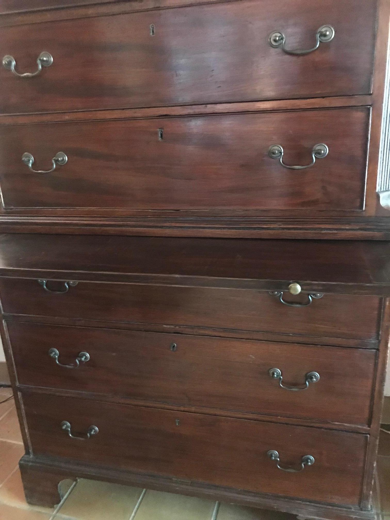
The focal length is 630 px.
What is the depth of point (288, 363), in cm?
123.7
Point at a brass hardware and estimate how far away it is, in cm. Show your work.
Pixel: (319, 38)
Edge pixels: (270, 45), (334, 36)
Span in the image = √((334 − 270)² + (45 − 36)²) = 65 px
Real span ≈ 12.0 cm
Depth = focal length × real span ÷ span in the image = 630 × 12.0 ÷ 65 = 116.3 cm
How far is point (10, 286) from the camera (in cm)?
134.5
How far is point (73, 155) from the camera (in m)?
1.364
